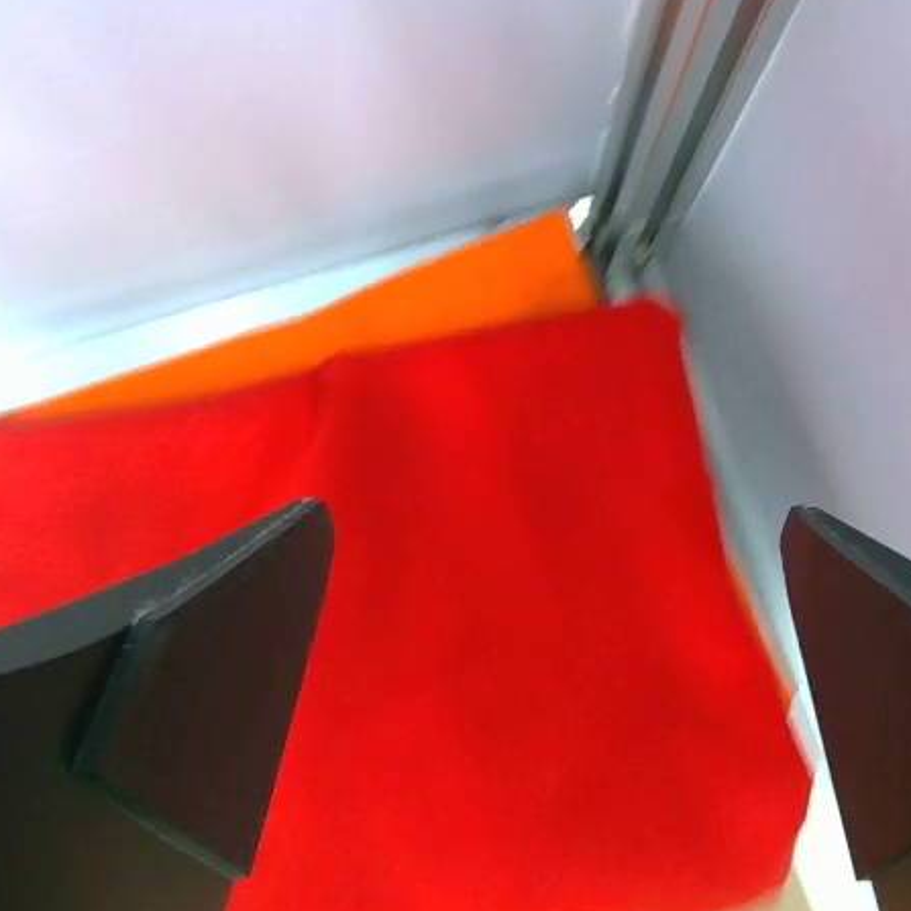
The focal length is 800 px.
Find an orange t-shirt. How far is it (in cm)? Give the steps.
Location: (420, 308)
Edges: (15, 410), (582, 256)
Apparent size = √((582 - 15)² + (410 - 256)²) = 588 px
True size ≈ 19.3 cm
Depth = focal length × true size / apparent size = 800 × 19.3 / 588 = 26.3 cm
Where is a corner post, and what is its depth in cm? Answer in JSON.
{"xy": [695, 64], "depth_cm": 22.3}
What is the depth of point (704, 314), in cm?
30.7
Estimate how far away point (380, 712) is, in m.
0.24
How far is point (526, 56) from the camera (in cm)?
21.9
